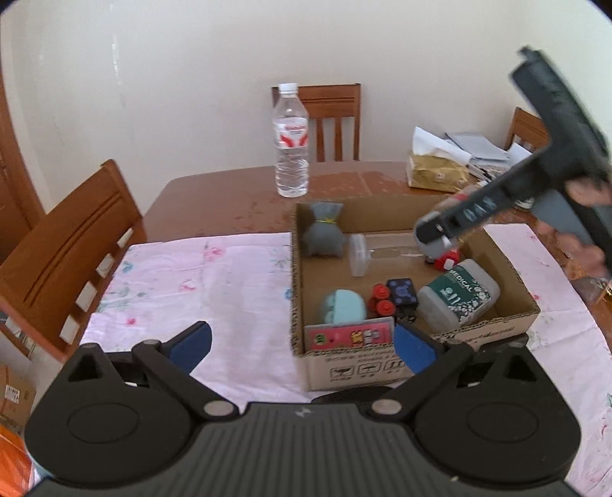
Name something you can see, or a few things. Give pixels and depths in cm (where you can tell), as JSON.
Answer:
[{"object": "water bottle", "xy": [290, 141]}, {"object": "teal case", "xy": [342, 307], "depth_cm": 29.0}, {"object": "clear jar", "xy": [382, 252]}, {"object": "flat plastic case", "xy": [350, 335], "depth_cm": 26.1}, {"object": "green MEDICAL bottle", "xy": [459, 294], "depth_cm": 26.6}, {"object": "grey pouch", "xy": [325, 235], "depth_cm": 36.8}]

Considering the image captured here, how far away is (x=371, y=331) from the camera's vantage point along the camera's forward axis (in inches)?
10.29

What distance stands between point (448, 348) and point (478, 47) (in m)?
1.600

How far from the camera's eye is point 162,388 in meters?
0.070

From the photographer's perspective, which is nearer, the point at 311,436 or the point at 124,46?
the point at 311,436

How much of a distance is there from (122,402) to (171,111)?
140.3cm

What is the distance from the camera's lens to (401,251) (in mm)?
342

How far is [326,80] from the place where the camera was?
1.087 meters

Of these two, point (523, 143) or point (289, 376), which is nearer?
point (289, 376)

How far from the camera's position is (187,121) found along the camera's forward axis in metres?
1.156

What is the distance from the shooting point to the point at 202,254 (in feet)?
1.396

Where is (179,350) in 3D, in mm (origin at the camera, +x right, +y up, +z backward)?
(-51, -38, -105)

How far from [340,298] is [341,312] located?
0.061 ft

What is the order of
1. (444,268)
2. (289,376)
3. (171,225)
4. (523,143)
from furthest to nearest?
(523,143) → (171,225) → (444,268) → (289,376)

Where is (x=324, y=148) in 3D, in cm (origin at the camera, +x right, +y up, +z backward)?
(10.3, 49.9, -123.9)

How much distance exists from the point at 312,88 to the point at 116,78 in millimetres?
957

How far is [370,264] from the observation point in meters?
0.362

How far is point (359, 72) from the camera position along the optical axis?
1065 millimetres
